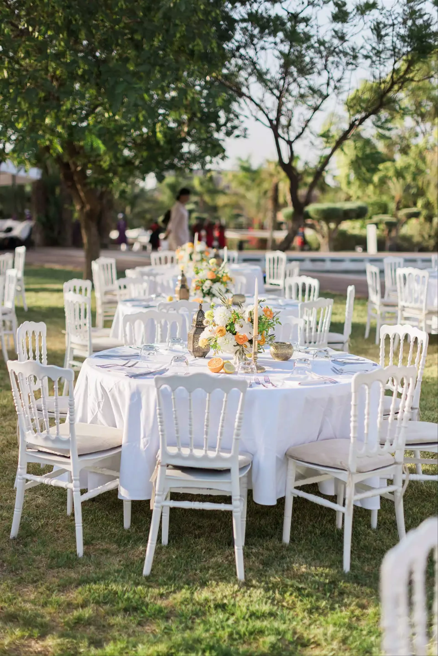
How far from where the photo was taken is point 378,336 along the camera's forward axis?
5.90 meters

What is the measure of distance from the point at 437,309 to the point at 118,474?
5.66m

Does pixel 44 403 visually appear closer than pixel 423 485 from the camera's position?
Yes

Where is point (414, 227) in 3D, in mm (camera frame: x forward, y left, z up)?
(34062, -8753, 4503)

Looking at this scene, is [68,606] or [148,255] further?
[148,255]

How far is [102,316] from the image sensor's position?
9305 mm

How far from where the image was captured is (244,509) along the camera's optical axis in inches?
153

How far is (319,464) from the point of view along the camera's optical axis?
12.3 ft

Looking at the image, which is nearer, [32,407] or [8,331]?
[32,407]

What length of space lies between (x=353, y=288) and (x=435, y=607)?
5.14 meters

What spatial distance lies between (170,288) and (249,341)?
5.29m

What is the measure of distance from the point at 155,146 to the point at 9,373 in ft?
25.0

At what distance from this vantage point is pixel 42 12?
29.4 ft

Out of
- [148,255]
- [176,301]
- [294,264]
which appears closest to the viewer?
[176,301]

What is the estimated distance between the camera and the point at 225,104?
32.8 feet

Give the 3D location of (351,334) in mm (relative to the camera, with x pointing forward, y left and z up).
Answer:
(10469, -1829, -95)

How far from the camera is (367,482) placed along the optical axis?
13.5 ft

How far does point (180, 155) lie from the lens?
13.4 m

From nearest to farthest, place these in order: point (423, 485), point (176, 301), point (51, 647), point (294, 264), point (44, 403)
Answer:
point (51, 647)
point (44, 403)
point (423, 485)
point (176, 301)
point (294, 264)

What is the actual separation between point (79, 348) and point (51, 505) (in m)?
2.57

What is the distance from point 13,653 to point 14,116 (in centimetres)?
749

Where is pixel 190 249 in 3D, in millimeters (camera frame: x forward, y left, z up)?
(9250, 342, 958)

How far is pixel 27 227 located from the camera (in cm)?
2867
